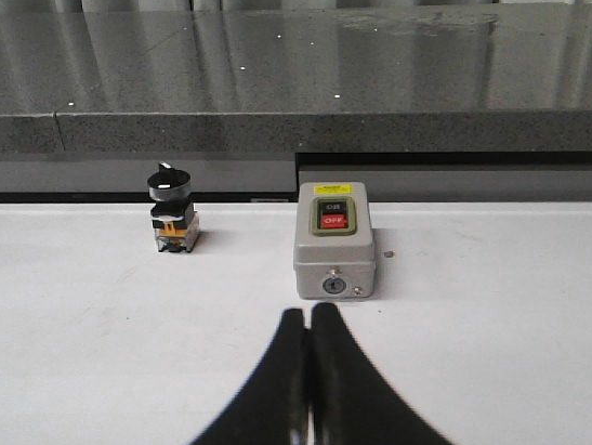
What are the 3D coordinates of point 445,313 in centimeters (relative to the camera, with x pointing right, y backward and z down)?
(10.6, -38.0, 6.4)

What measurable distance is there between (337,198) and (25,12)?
970mm

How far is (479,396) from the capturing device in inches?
12.44

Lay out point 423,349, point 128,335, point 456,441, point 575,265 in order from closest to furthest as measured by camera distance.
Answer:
point 456,441
point 423,349
point 128,335
point 575,265

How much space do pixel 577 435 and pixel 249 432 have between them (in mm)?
284

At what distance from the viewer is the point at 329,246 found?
37.3 centimetres

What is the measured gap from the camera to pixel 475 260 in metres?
0.43

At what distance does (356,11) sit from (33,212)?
2.237 ft

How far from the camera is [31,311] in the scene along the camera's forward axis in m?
0.40

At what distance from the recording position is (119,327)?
384mm

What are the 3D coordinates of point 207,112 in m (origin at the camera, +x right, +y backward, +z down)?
(-0.082, -0.490, -0.102)

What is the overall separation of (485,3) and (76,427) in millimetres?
990

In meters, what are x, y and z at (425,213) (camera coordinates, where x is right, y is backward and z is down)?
(0.123, -0.503, -0.008)

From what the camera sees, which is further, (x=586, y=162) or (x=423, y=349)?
(x=586, y=162)

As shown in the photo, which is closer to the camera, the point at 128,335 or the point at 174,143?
the point at 128,335

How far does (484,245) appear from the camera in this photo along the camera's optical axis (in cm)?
45.3

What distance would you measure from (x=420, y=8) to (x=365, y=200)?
0.68 metres

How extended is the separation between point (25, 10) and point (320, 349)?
1.23 m

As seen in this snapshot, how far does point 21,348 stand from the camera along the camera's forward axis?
37.0 cm

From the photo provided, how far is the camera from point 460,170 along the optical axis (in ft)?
1.66

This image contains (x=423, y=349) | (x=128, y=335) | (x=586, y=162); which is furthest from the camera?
(x=586, y=162)

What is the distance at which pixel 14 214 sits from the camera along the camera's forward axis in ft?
1.75
